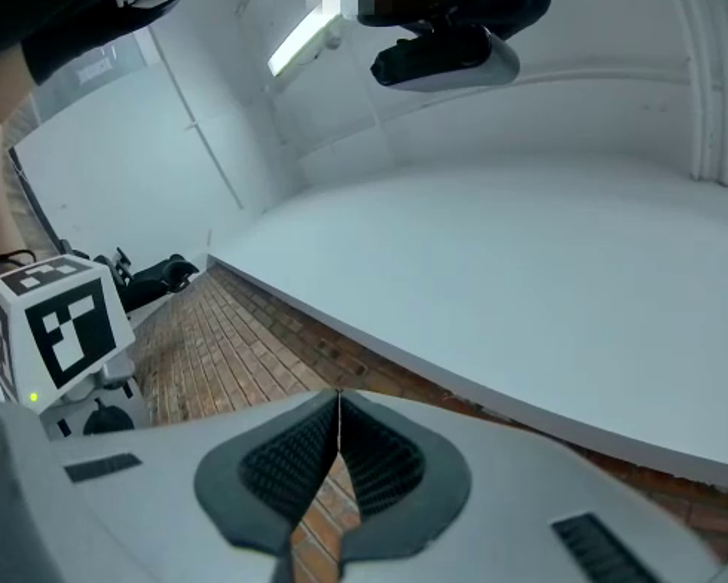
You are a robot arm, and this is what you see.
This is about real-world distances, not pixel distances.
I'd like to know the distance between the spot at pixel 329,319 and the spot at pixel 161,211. About 261.5 cm.
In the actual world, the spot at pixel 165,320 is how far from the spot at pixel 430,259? The distance is about 211.4 cm.
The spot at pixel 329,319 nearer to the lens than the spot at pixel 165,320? Yes.
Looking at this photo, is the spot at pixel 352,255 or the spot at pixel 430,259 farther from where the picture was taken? the spot at pixel 352,255
